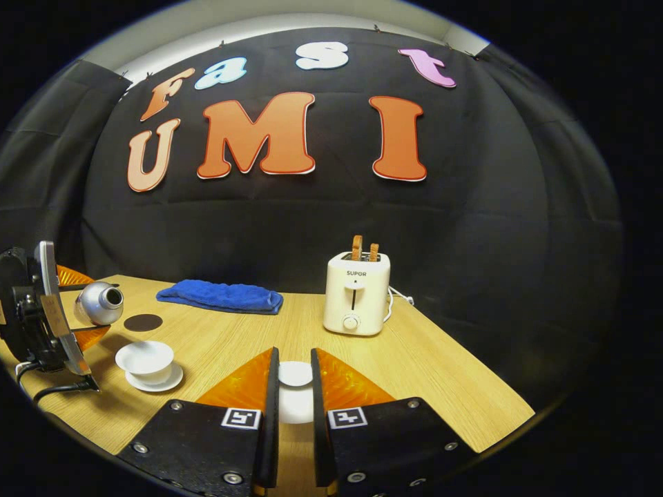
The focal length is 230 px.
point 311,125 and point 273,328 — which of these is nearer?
point 273,328

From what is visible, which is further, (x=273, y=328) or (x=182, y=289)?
(x=182, y=289)

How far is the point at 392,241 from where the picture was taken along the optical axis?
575 millimetres

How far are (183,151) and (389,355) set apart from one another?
0.842 meters

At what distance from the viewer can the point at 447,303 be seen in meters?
0.587

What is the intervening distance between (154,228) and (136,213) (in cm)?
12.3

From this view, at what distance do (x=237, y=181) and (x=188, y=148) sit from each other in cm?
24.8

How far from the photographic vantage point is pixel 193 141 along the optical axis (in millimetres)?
535

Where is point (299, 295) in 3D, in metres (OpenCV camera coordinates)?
(-0.094, 0.159, 0.644)

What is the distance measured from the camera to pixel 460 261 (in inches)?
21.91

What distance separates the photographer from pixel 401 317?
489mm

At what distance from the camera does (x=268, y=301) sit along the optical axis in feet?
1.607

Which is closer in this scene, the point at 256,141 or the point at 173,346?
the point at 173,346

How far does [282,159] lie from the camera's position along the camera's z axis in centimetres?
53.7

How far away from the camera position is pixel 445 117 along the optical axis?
0.468m

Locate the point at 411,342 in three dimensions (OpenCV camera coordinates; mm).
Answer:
(161, 199, 372)

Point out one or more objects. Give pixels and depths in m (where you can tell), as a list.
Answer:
- dark round coaster (143, 322): 0.325 m
- white teacup lid (295, 374)
- cream toaster (356, 295): 0.385 m
- bottle (100, 304)
- folded blue cloth (221, 297): 0.507 m
- wooden table (442, 373): 0.261 m

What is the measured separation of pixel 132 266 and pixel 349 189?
850 millimetres
